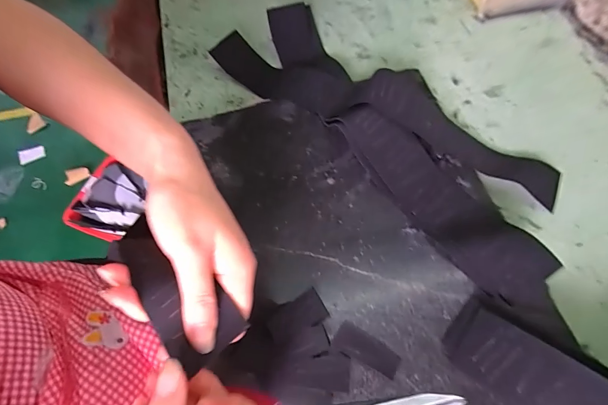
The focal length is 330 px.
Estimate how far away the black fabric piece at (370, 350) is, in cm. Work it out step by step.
Edges: (336, 332), (397, 369)
Physical size ~ 5.4 cm
Apparent size = sqrt((397 - 336)**2 + (369 - 332)**2) = 71 px
Depth = focal length * physical size / apparent size = 330 * 5.4 / 71 = 25.1 cm
